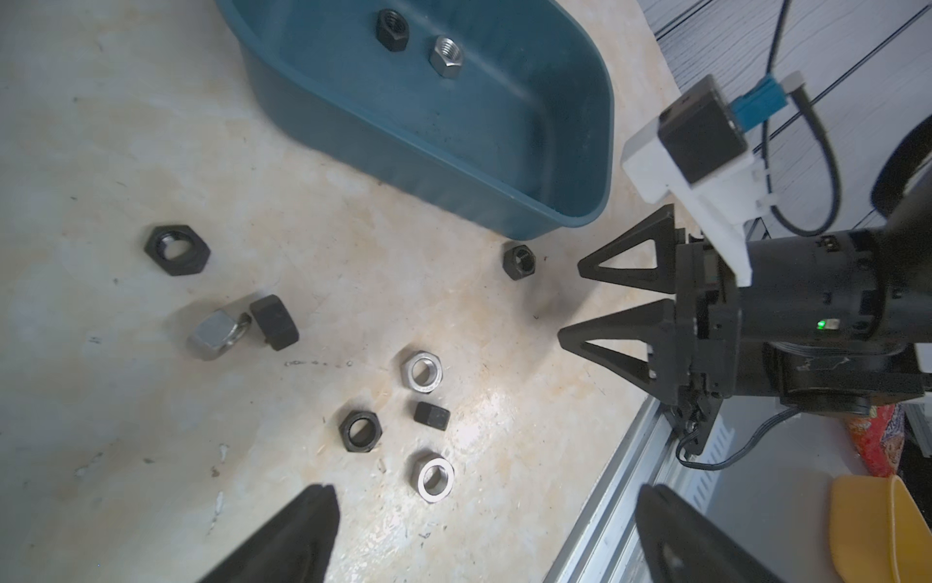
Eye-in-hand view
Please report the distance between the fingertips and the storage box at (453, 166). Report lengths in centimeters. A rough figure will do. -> 14 cm
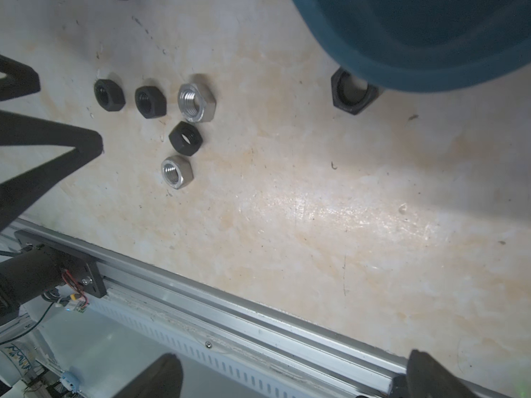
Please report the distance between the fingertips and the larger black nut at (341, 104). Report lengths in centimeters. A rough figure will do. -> 12 cm
